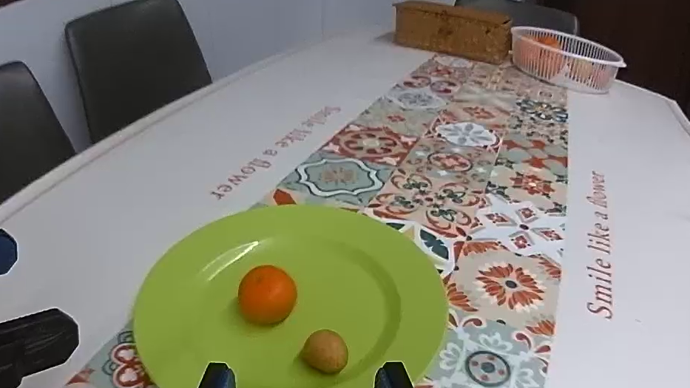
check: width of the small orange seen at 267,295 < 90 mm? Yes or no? Yes
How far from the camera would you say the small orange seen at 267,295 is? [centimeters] 30.4 cm
